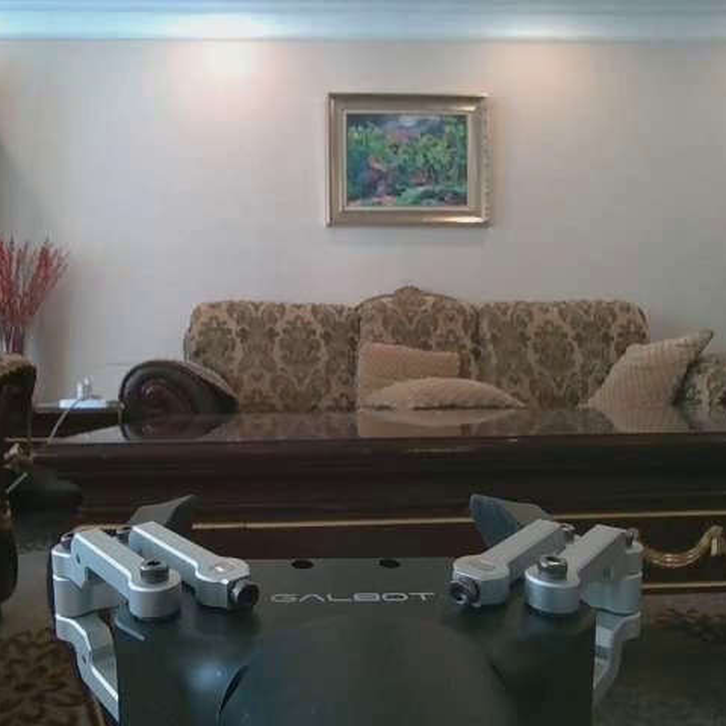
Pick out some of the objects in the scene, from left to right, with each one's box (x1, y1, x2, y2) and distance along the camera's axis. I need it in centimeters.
dark side table: [30, 401, 121, 439]; 201.9 cm
framed painting: [328, 94, 490, 225]; 293.8 cm
beige cushion: [357, 342, 460, 407]; 248.7 cm
beige cushion: [365, 378, 523, 410]; 200.3 cm
beige cushion: [588, 331, 712, 410]; 221.2 cm

